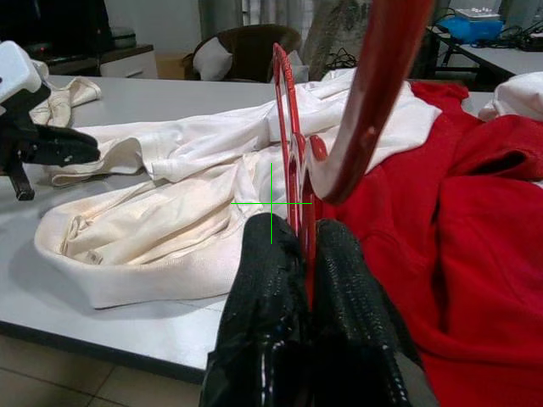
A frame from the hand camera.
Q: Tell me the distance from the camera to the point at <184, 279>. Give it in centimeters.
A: 22.9cm
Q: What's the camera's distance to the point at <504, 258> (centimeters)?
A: 20.3cm
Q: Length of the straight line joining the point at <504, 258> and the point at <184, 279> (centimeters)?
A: 20.1cm
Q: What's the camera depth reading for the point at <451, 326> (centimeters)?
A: 18.3cm
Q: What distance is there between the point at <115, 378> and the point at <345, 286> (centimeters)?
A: 101.6cm
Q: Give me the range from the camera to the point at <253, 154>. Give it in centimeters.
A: 35.0cm
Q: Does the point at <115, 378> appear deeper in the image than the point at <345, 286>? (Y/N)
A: Y
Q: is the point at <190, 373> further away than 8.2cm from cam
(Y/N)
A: Y
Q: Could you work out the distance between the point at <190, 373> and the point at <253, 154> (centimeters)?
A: 21.6cm
